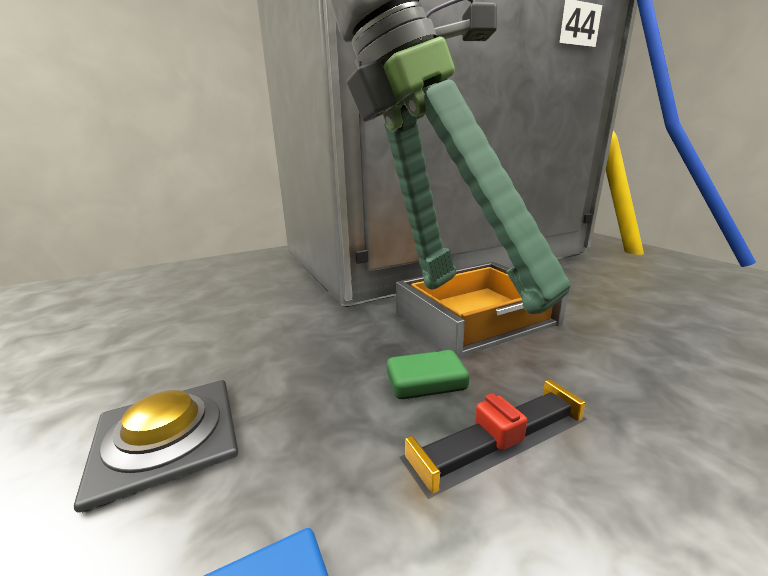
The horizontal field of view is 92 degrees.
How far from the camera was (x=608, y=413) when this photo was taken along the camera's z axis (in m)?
0.375

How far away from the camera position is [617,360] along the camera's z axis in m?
0.461

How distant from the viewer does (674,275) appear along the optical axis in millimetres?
724

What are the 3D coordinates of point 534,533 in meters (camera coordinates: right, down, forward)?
(0.107, 0.175, 0.265)

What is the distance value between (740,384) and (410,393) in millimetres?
368

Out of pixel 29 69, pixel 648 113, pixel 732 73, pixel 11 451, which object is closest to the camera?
pixel 11 451

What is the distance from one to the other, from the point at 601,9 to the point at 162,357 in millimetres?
880

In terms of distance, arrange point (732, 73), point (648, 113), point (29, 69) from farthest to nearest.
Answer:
point (648, 113) → point (732, 73) → point (29, 69)

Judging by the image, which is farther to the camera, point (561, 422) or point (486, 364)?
point (486, 364)

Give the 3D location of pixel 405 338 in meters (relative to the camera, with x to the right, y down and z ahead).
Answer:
(0.030, 0.071, 0.523)

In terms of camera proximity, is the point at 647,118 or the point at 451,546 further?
the point at 647,118

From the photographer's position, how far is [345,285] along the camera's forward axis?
1.926ft

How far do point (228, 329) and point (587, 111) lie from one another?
74.7cm

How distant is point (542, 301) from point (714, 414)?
0.812 ft

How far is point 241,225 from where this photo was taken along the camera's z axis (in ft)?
9.538

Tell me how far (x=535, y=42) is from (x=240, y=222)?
267.3cm

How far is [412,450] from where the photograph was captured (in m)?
0.312

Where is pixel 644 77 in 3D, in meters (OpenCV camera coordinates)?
(1.920, -1.552, 2.740)

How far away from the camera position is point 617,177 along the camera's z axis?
829mm

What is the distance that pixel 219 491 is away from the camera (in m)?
0.302

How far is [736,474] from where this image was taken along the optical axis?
306 millimetres

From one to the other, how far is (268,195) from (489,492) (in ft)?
9.671
